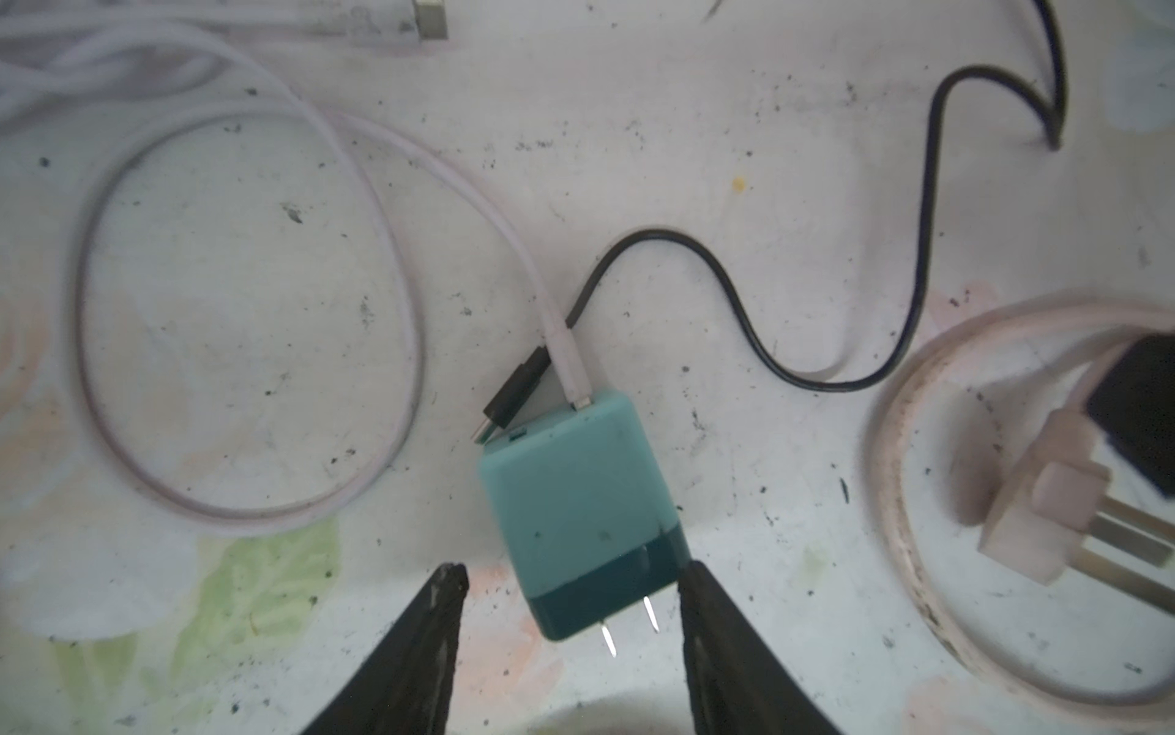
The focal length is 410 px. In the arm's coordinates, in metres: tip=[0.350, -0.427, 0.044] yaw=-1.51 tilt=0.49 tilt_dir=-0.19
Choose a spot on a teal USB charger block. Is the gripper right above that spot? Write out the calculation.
Teal USB charger block: at (577, 491)
Going straight down, the gripper lands at: (569, 592)
Error right in the picture ~ 0.002 m
Error up in the picture ~ 0.021 m
Picture right, in the arm's axes = (cos(yaw), sin(yaw)) = (cos(-1.51), sin(-1.51)) = (0.061, -0.998)
Picture up, in the arm's axes = (-sin(yaw), cos(yaw)) = (0.998, 0.061)
Move = error right * picture right + error up * picture up = 0.002 * (0.061, -0.998) + 0.021 * (0.998, 0.061) = (0.021, -0.001) m
Target = tip + move = (0.350, -0.427) + (0.021, -0.001) = (0.371, -0.428) m
Distance to move = sqrt(0.021**2 + (-0.001)**2) = 0.021 m
Lined up (within 0.02 m)? 0.021 >= 0.02, so no
